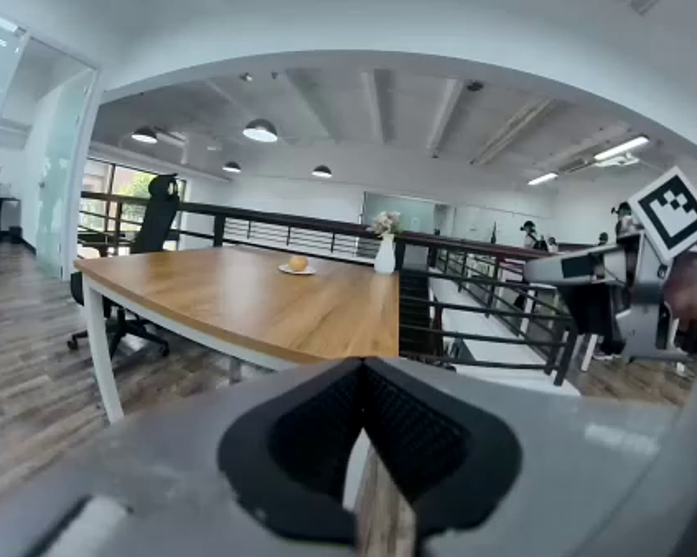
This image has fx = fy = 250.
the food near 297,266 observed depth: 1.00 m
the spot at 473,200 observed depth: 5.53 m
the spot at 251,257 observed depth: 1.19 m
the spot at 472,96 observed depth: 3.23 m
